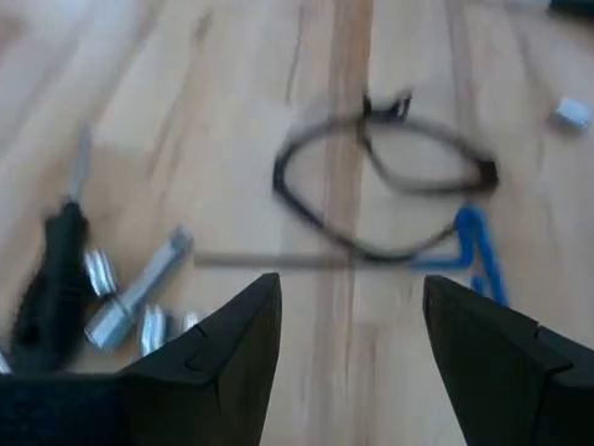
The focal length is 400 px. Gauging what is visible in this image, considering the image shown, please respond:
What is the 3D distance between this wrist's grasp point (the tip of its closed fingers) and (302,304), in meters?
0.109

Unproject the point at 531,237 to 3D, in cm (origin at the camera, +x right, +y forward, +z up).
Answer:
(14.7, 24.4, -0.9)

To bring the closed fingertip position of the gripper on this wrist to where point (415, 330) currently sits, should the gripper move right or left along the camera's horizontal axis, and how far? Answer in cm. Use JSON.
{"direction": "right", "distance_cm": 4.7}

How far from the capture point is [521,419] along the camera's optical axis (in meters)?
0.062

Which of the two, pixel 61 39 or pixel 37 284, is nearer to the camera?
pixel 37 284

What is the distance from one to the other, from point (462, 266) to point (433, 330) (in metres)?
0.148

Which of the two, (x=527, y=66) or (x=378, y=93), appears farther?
(x=527, y=66)

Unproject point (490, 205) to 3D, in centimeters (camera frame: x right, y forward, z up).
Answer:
(12.6, 25.5, 1.2)

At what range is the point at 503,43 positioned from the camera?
34.9cm

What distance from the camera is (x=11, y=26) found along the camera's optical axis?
1.057ft

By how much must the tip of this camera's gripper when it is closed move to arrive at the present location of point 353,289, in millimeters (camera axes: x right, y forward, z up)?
(15, 112, -17)

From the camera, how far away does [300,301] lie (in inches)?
8.45

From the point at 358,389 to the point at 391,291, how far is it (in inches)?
2.19

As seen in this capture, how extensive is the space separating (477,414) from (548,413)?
2.3cm

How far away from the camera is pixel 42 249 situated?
0.224 meters

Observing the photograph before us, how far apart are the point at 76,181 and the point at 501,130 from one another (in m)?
0.293

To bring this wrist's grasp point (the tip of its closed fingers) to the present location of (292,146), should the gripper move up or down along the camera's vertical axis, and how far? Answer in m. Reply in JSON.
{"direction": "up", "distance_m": 0.071}

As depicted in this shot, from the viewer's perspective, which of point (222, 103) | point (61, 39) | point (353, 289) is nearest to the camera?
point (353, 289)

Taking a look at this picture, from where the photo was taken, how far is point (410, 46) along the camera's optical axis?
339mm

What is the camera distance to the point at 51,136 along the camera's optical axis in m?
0.266

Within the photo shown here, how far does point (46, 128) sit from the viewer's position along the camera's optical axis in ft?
0.884

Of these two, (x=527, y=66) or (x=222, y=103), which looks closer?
(x=222, y=103)

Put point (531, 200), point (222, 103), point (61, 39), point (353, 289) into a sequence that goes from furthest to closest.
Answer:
point (61, 39), point (222, 103), point (531, 200), point (353, 289)

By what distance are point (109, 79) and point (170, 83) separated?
0.142 ft

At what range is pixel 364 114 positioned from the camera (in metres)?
0.292

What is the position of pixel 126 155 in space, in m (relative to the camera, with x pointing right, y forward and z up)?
(-0.108, 0.261, 0.043)

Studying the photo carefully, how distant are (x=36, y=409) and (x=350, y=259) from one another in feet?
0.659
